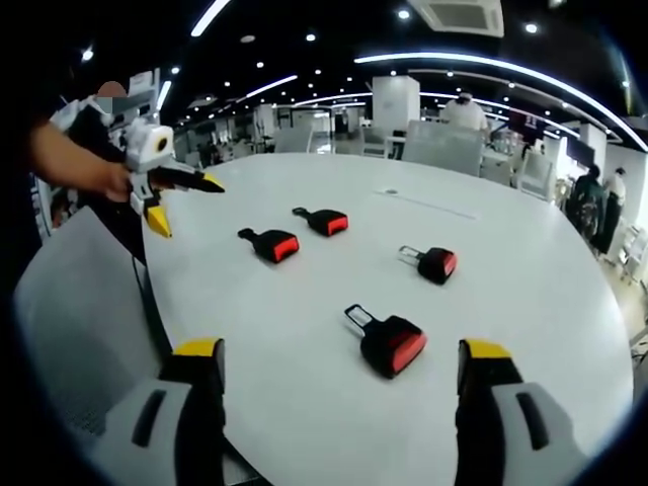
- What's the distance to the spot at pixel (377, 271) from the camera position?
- 29.1 centimeters.
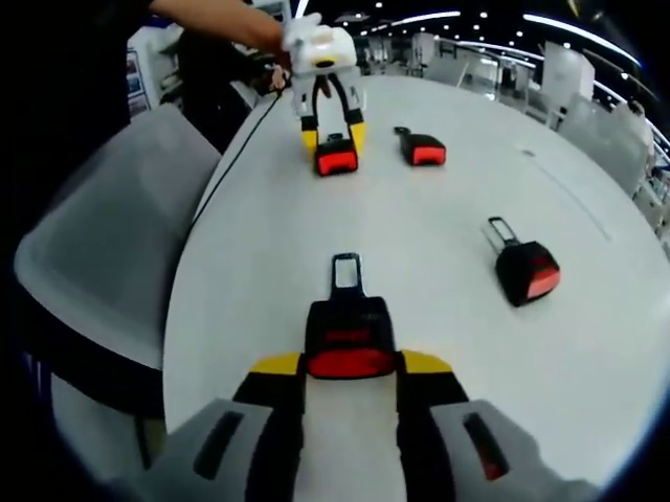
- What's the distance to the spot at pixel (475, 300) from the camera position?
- 14.0 centimeters.
